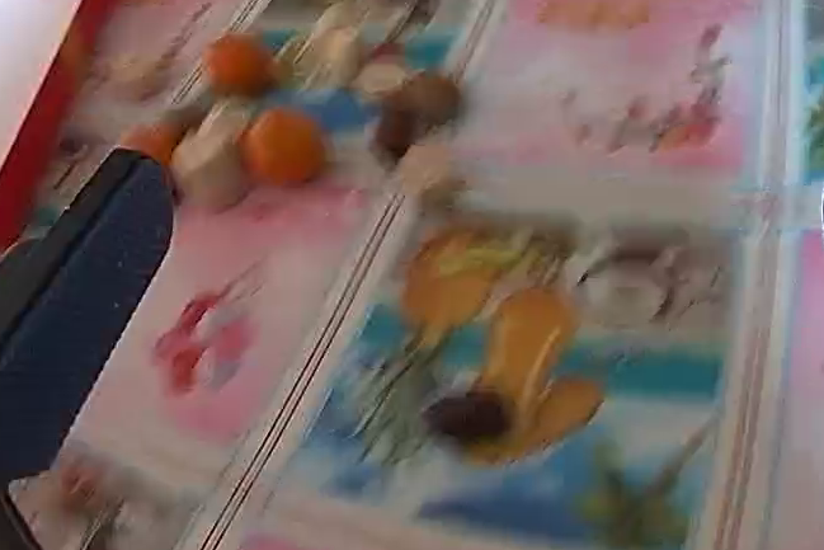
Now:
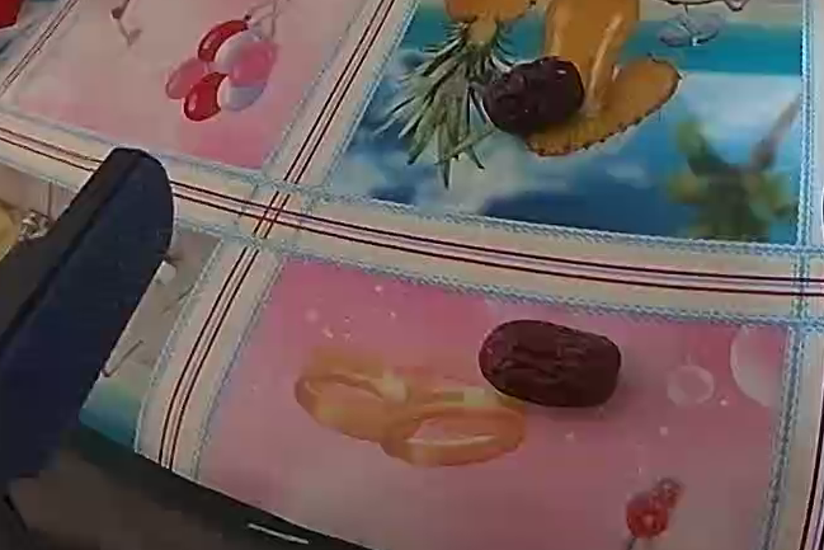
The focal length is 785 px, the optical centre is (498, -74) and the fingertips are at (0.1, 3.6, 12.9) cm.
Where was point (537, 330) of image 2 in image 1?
out of view
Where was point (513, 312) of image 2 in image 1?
out of view
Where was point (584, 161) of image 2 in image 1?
[509, 473]
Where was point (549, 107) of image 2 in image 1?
[482, 421]
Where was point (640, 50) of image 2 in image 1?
[570, 369]
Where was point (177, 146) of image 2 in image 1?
[161, 413]
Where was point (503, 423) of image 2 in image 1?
out of view
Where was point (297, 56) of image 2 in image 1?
[268, 340]
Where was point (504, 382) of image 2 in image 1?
out of view
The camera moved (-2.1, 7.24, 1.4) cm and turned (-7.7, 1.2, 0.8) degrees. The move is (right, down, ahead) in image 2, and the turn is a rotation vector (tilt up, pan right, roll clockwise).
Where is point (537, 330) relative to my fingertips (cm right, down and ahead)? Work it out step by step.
In image 1: out of view, so can't triangulate
Estimated depth ≈ 13.9 cm
Right of the camera ≈ 0.8 cm
Down from the camera ≈ 7.9 cm
Offset = (right, down, depth) - fingertips = (0.8, 7.9, 13.9) - (0.1, 3.6, 12.9) = (0.7, 4.3, 1.0) cm
Between the fingers? no
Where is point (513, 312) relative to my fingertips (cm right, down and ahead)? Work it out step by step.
In image 1: out of view, so can't triangulate
Estimated depth ≈ 16.0 cm
Right of the camera ≈ 0.3 cm
Down from the camera ≈ 8.6 cm
Offset = (right, down, depth) - fingertips = (0.3, 8.6, 16.0) - (0.1, 3.6, 12.9) = (0.2, 5.0, 3.1) cm
Between the fingers? no
